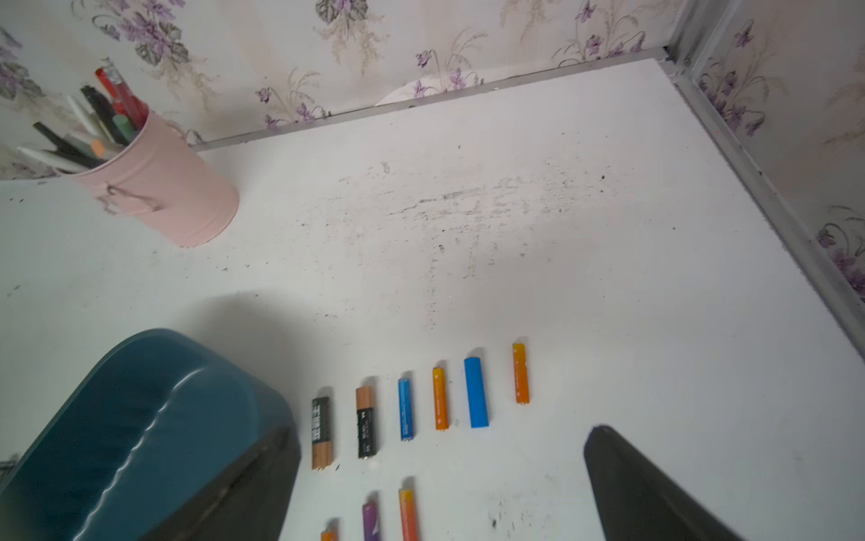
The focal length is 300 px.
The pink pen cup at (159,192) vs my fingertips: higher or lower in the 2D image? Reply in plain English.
In the 2D image, the pink pen cup at (159,192) appears higher than the fingertips.
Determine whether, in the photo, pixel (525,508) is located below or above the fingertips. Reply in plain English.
Pixel (525,508) appears below the fingertips in the photo.
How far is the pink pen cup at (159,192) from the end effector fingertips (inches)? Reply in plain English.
Right now, the pink pen cup at (159,192) is 14.3 in from the gripper tips.
